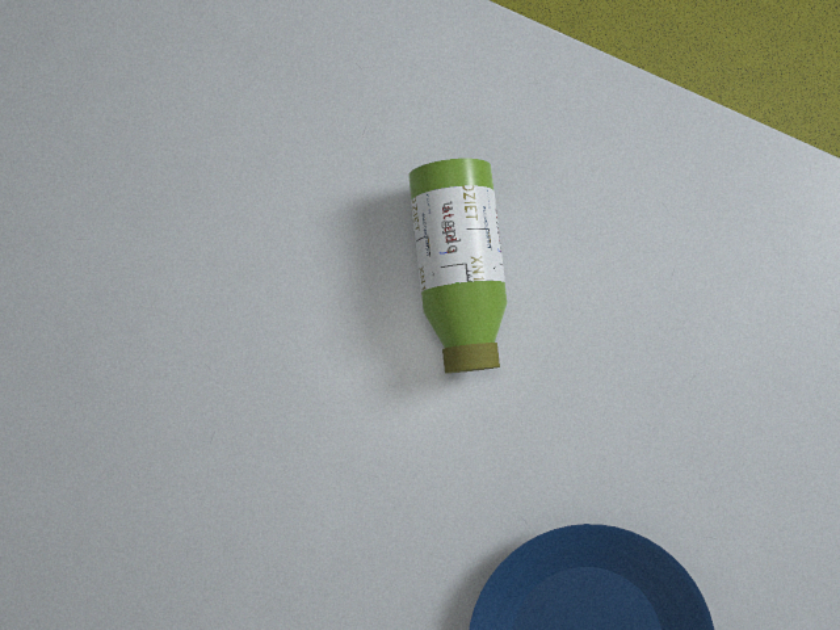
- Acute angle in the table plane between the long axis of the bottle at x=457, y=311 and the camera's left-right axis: 84 degrees
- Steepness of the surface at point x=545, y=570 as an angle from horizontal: 27 degrees
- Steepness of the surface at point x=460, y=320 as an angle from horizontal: 28 degrees
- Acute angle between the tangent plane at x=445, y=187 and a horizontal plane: 12 degrees
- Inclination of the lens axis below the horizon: 84 degrees
